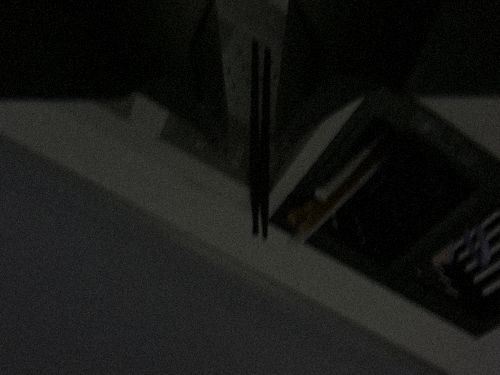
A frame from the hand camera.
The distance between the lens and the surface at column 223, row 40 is 9.6 inches.
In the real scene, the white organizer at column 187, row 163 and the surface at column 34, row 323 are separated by 8.0 inches, point to point.
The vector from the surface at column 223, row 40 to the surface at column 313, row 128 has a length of 5.0 inches.
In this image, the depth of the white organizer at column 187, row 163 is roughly 7.3 inches.
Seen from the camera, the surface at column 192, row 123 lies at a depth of 4.1 inches.
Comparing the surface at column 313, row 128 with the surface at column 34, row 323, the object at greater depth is the surface at column 34, row 323.
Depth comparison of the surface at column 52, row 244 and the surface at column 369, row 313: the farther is the surface at column 369, row 313.
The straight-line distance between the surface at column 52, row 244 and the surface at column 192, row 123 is 11.4 inches.
